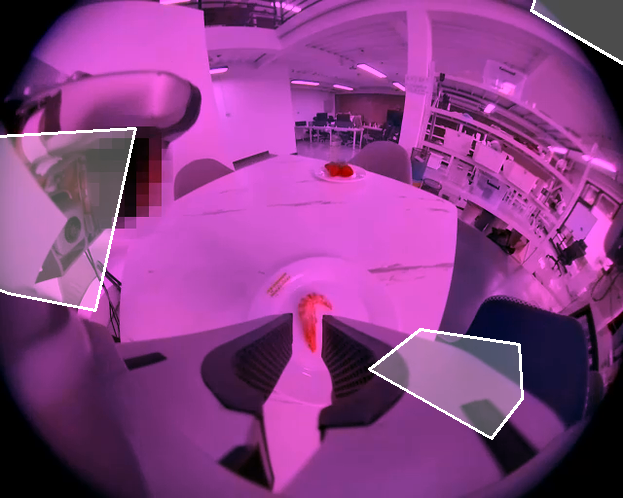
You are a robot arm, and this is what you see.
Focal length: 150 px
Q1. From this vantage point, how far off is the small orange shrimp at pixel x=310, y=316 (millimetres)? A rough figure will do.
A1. 146 mm.

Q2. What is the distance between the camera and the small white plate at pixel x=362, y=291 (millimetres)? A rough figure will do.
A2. 157 mm.

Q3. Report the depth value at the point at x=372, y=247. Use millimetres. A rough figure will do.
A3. 203 mm.

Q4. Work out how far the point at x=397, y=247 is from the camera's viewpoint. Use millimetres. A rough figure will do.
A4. 199 mm.

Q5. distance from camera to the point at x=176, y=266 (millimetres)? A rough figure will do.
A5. 198 mm.

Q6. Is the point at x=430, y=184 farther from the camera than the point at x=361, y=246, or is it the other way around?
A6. The point at x=430, y=184.

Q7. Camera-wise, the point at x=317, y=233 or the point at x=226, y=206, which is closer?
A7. The point at x=317, y=233.

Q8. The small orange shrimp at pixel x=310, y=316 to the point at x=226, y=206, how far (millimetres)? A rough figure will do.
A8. 316 mm.

